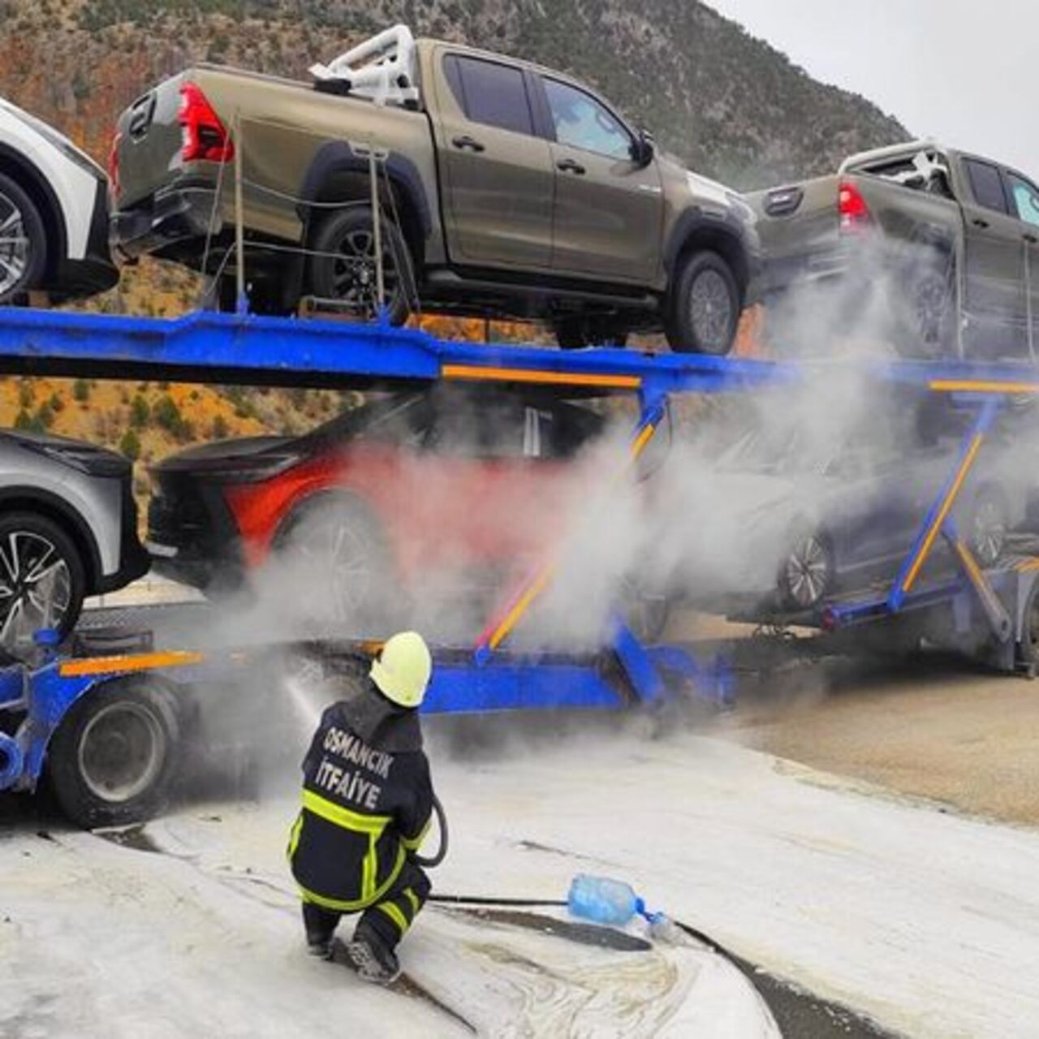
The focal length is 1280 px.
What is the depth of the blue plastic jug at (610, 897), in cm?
453.1
